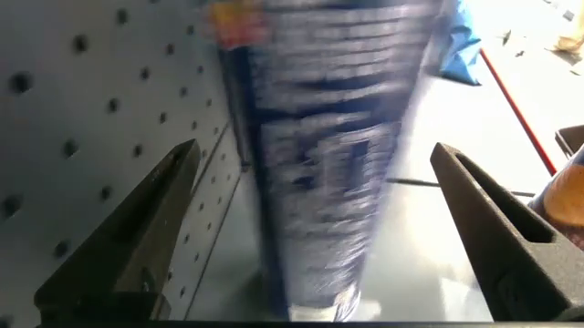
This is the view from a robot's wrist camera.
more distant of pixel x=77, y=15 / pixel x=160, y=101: pixel x=160, y=101
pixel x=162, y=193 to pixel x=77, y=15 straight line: 7 cm
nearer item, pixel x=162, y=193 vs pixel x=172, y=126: pixel x=162, y=193
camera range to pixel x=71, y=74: 10 cm
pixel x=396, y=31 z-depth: 6 cm
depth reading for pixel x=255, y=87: 7 cm
